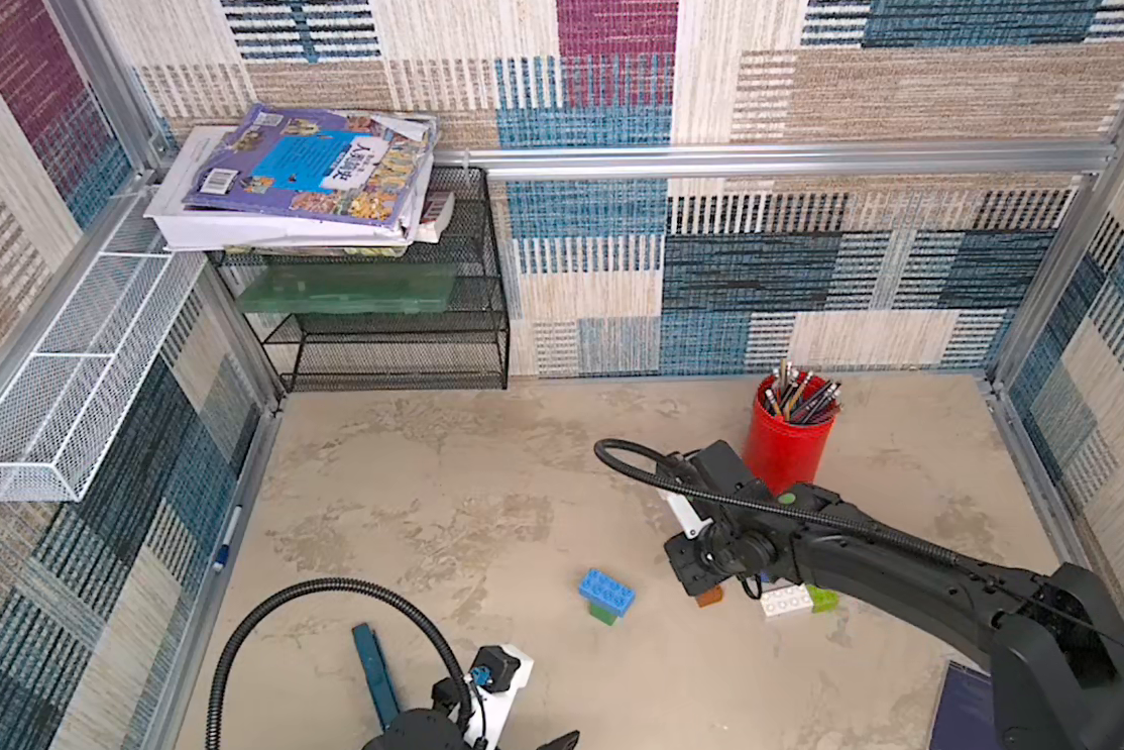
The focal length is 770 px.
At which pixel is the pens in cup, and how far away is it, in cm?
(801, 397), 103.9 cm
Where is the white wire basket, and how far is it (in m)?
(50, 431), 0.720 m
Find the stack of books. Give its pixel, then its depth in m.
(279, 181), 0.806 m
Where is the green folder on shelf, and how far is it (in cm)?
(258, 288), 100.4 cm
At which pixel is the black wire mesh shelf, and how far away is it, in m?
(427, 312), 0.961 m
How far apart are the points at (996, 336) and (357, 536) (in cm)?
102.6
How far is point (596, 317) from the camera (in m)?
1.188
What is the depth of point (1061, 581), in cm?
50.7
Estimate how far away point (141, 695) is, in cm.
92.4
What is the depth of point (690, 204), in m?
1.037
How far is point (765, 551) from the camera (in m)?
0.650
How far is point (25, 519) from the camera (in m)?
0.746
